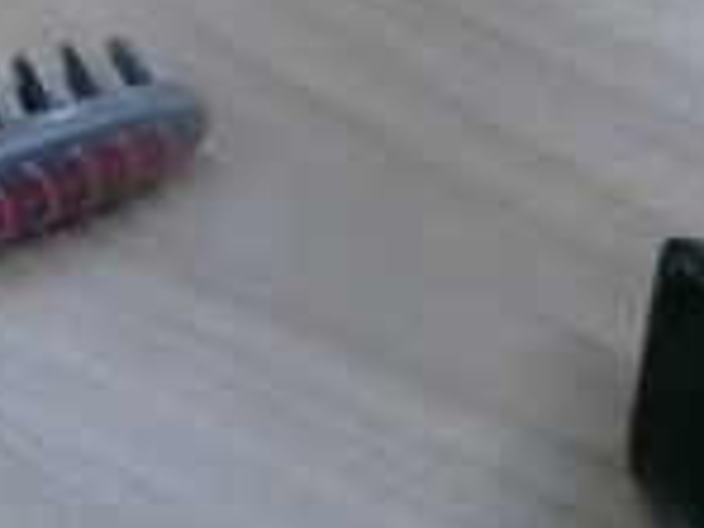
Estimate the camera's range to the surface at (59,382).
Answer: approximately 10 cm
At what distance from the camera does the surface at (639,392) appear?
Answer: approximately 11 cm
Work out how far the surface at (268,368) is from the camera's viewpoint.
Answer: approximately 11 cm
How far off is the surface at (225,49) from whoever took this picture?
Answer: approximately 13 cm
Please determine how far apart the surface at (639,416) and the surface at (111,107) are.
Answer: approximately 6 cm
